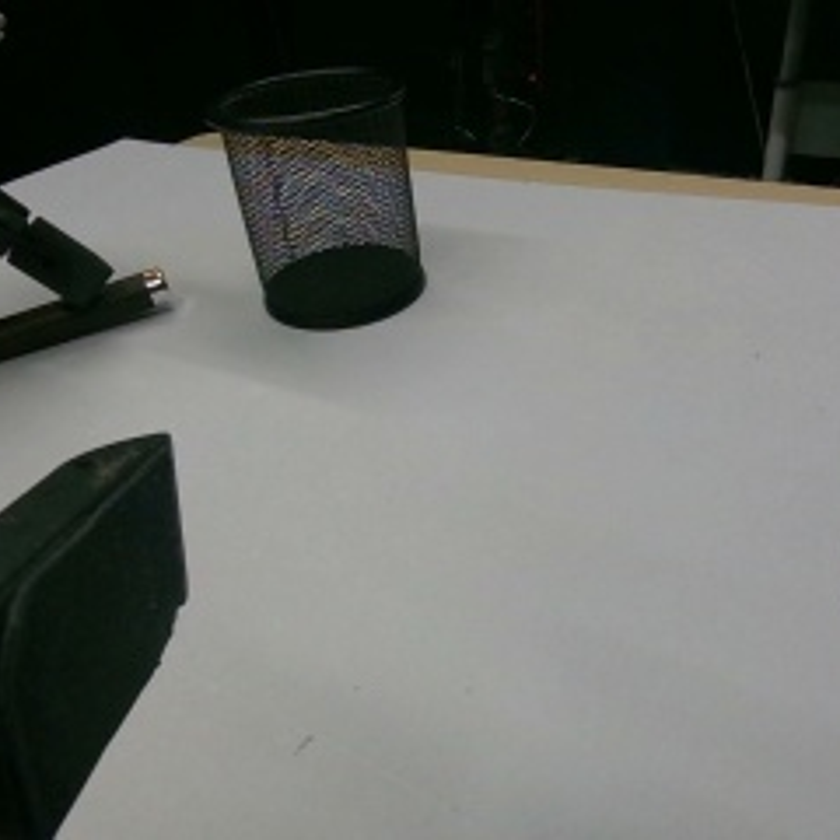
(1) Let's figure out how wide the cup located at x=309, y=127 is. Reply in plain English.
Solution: That'd be about 0.075 m.
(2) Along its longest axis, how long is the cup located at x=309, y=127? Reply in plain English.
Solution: 0.125 m, roughly.
